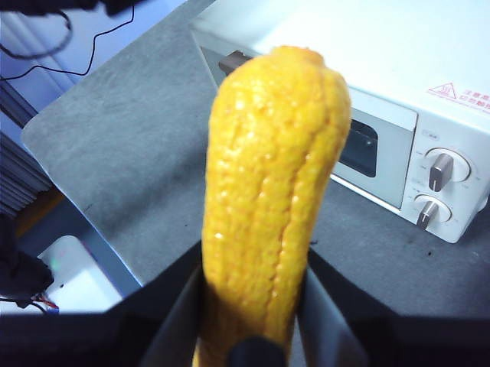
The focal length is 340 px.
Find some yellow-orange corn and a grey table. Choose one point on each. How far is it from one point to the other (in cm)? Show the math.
Yellow-orange corn: at (272, 190), depth ≈ 8.6 cm
Grey table: at (130, 144), depth ≈ 63.5 cm
Gap in the image plane ≈ 23.8 cm
Depth gap = 63.5 - 8.6 = 54.9 cm
Distance = √(gap in the image plane² + depth gap²) = √(23.8² + 54.9²) = 59.8 cm
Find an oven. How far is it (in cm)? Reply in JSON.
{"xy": [399, 47], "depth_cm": 31.1}
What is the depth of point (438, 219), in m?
0.356
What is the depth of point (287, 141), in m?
0.081
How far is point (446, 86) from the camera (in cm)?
27.3
